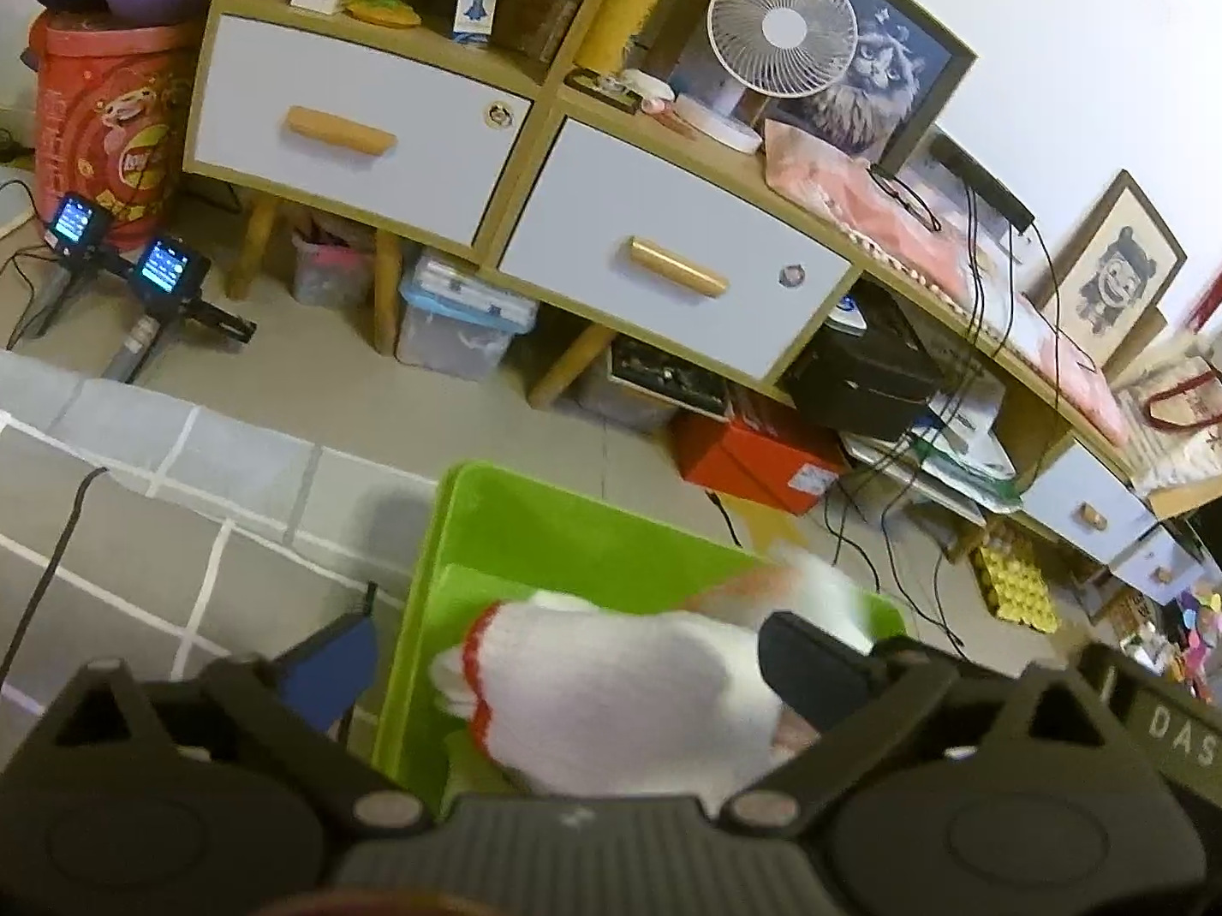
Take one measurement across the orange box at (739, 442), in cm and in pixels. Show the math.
Physical span ≈ 27.0 cm
Endpoints: (674, 423), (841, 473)
Span in the image = √((841 − 674)² + (473 − 423)²) = 174 px
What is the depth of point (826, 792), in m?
0.061
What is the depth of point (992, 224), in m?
0.846
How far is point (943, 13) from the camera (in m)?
0.643
